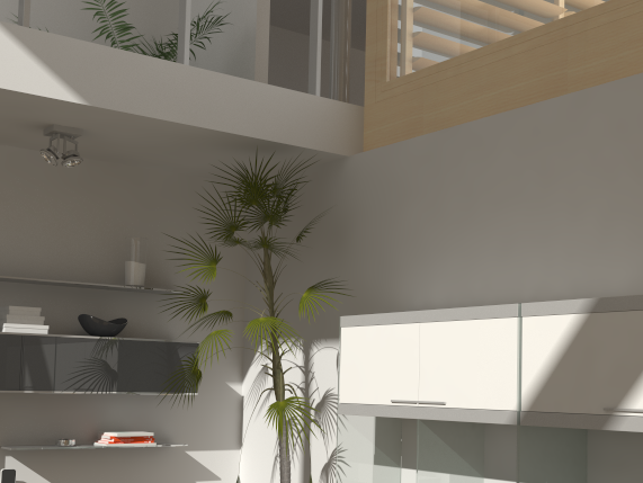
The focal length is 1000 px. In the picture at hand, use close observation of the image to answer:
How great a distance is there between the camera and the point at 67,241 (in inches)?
229

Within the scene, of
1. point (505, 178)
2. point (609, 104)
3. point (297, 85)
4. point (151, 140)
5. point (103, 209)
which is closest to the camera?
point (609, 104)

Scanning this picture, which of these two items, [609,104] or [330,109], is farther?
[330,109]

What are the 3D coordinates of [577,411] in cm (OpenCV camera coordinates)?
(93, 62, 356)

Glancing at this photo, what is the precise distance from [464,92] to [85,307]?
249 centimetres

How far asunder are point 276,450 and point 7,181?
216cm

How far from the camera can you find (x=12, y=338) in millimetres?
5281

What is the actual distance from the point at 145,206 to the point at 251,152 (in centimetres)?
87

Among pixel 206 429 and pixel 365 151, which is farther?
pixel 206 429

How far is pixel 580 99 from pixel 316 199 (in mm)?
1999

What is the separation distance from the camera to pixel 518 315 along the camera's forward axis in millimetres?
3858

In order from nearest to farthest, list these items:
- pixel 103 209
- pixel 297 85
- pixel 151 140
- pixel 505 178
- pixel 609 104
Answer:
pixel 609 104, pixel 505 178, pixel 151 140, pixel 103 209, pixel 297 85

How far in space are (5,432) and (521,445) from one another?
9.95 feet

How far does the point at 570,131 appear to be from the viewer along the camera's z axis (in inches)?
168

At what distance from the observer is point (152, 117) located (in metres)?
4.98

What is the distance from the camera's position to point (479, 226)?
4687 mm

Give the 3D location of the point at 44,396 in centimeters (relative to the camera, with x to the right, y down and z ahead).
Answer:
(-154, 87, 564)

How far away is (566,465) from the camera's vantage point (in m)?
3.92

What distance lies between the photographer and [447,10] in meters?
5.21

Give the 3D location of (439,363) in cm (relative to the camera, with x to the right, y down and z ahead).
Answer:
(50, 52, 422)

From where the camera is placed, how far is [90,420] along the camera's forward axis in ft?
18.9

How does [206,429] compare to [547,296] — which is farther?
[206,429]

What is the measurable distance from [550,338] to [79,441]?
10.2ft
